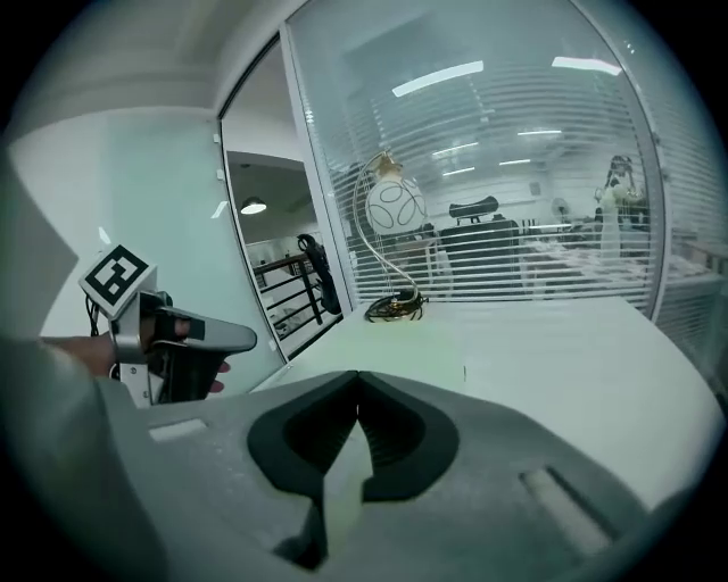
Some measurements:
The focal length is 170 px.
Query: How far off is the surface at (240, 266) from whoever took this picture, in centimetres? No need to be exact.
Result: Depth: 109 centimetres.
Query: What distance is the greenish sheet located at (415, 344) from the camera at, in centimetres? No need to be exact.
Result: About 32 centimetres from the camera.
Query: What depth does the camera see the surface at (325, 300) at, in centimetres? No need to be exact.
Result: 163 centimetres from the camera.
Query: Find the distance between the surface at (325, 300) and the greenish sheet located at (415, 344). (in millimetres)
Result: It comes to 1387 millimetres.
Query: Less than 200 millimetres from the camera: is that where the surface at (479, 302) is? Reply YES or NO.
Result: NO.
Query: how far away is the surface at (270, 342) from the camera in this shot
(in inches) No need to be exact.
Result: It's about 49 inches away.
